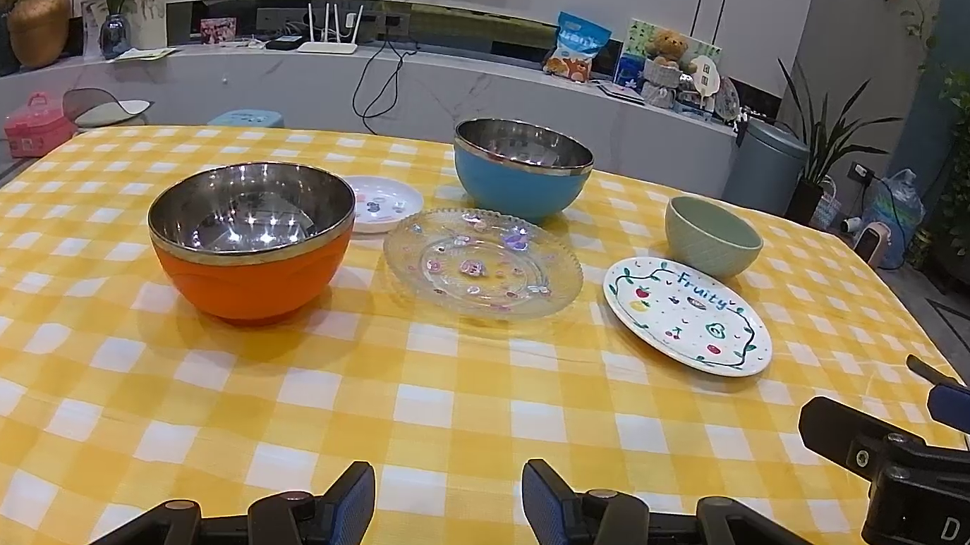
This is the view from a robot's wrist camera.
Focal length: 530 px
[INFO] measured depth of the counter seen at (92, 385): 25.2 centimeters
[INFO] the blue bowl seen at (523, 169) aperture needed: 11.5 centimeters
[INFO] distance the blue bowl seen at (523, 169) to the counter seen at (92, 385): 34.3 centimeters
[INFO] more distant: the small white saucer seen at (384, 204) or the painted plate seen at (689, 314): The small white saucer
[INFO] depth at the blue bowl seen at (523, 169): 40.0 centimeters
